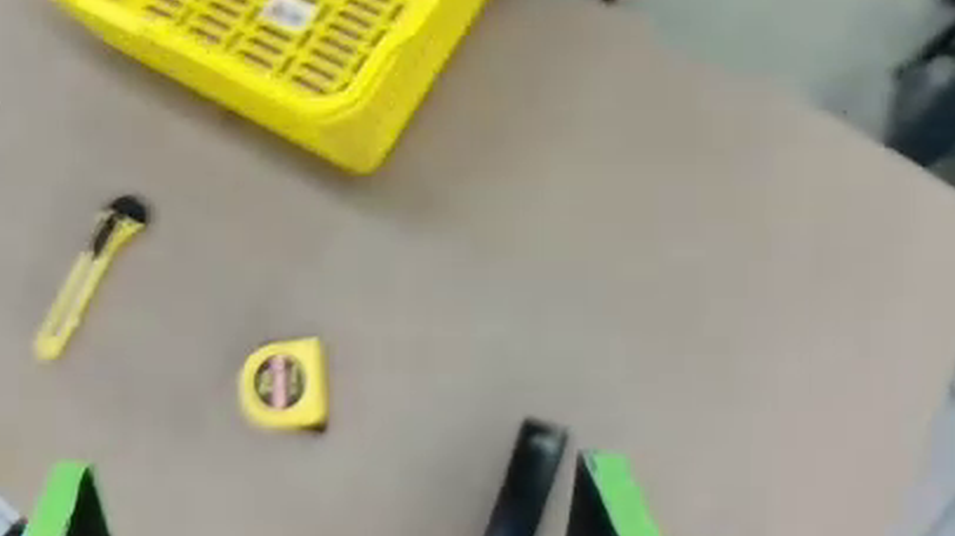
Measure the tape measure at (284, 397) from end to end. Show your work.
Actual span ≈ 6.0 cm
Opposite edges: (284, 342), (284, 429)
Span in pixels = 429 − 342 = 87 px
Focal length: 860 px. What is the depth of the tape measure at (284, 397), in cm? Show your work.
Distance from the camera = focal length × actual span ÷ span in pixels = 860 × 6.0 ÷ 87 = 59.3 cm
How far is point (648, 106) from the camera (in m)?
0.626
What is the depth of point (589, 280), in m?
0.590
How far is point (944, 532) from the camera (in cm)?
121.4
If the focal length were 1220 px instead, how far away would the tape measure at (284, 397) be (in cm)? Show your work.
Distance from the camera = focal length × actual span ÷ span in pixels = 1220 × 6.0 ÷ 87 = 84.1 cm
